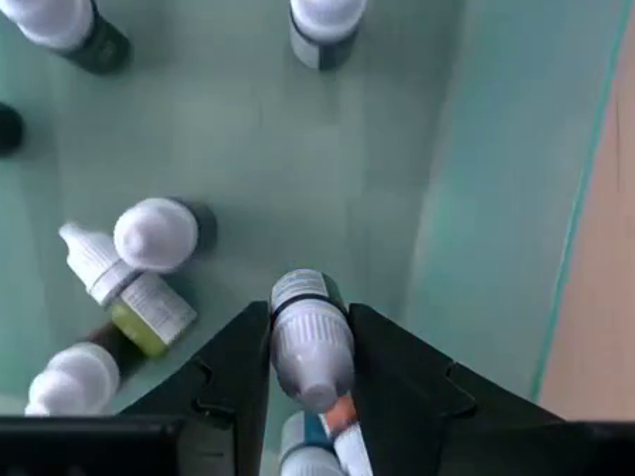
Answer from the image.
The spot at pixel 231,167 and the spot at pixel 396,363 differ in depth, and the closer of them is the spot at pixel 396,363.
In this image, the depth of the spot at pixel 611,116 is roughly 14.4 cm.
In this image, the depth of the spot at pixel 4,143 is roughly 13.6 cm.
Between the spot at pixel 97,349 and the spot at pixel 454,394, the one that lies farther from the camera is the spot at pixel 97,349.
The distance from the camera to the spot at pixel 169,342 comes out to 12.8 cm.
